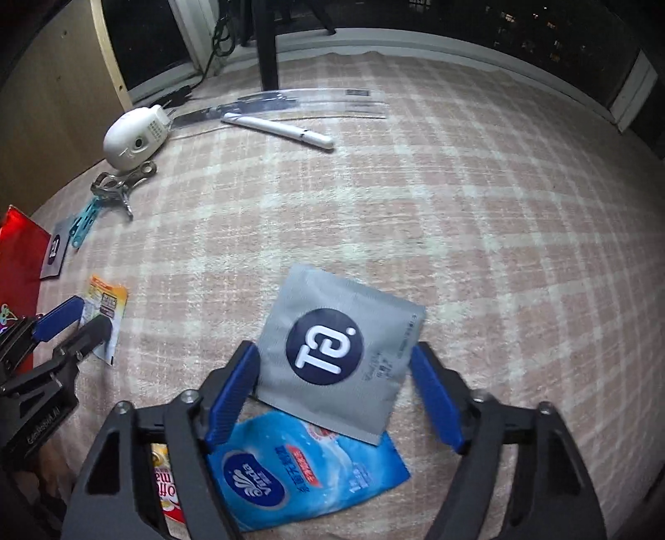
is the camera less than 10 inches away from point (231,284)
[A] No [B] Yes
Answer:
B
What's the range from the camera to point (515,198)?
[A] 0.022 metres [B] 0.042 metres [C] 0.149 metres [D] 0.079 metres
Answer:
C
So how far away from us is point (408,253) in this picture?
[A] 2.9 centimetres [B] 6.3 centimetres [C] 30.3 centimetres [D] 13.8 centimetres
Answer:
D
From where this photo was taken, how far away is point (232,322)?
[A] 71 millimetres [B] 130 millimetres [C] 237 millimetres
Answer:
B
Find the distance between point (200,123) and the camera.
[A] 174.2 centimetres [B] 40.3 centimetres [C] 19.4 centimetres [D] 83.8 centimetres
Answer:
C
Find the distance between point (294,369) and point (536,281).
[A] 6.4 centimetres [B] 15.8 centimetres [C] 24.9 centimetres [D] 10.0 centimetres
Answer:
B
